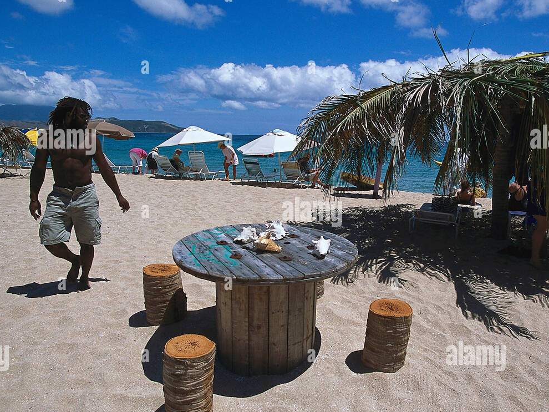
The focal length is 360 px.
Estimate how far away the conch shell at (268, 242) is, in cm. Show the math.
Endpoints: (254, 247), (281, 247)
Physical span: about 20.6 cm
Apparent span = 281 - 254 = 27 px
Distance = focal length * physical span / apparent span = 360 * 20.6 / 27 = 274.7 cm
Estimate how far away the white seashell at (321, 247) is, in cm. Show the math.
Endpoints: (321, 235), (321, 258)
Physical span: about 17.6 cm
Apparent span = 258 - 235 = 23 px
Distance = focal length * physical span / apparent span = 360 * 17.6 / 23 = 275.5 cm
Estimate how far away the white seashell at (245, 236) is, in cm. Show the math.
Endpoints: (233, 240), (256, 231)
Physical span: about 20.4 cm
Apparent span = sqrt((256 - 233)^2 + (240 - 231)^2) = 25 px
Distance = focal length * physical span / apparent span = 360 * 20.4 / 25 = 293.8 cm
